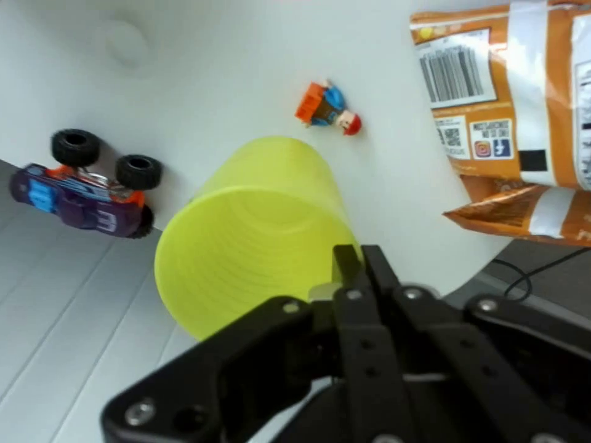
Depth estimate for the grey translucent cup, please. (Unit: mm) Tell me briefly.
I can't see the grey translucent cup here.
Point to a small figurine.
(x=326, y=109)
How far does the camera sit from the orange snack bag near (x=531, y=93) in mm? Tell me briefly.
Roughly 185 millimeters.
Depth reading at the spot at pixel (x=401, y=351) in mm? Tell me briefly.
Its depth is about 120 millimeters.
